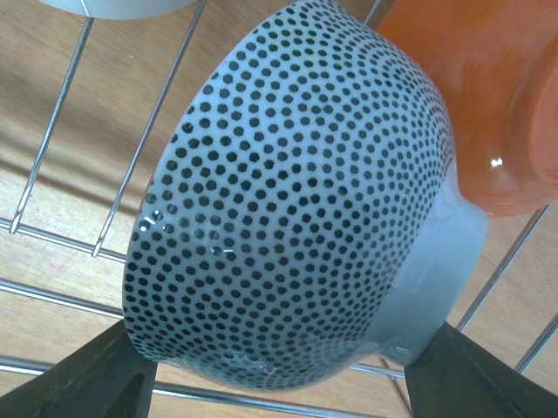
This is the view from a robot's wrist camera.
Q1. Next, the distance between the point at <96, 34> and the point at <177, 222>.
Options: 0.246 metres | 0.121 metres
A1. 0.121 metres

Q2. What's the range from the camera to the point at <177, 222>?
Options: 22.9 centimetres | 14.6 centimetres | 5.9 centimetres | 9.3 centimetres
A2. 5.9 centimetres

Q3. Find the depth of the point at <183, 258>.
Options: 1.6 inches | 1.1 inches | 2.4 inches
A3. 2.4 inches

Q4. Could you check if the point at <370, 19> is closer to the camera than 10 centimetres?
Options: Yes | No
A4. No

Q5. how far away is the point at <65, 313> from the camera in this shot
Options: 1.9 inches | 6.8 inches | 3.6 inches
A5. 6.8 inches

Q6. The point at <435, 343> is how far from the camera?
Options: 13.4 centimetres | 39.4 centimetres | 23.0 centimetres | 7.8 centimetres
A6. 7.8 centimetres

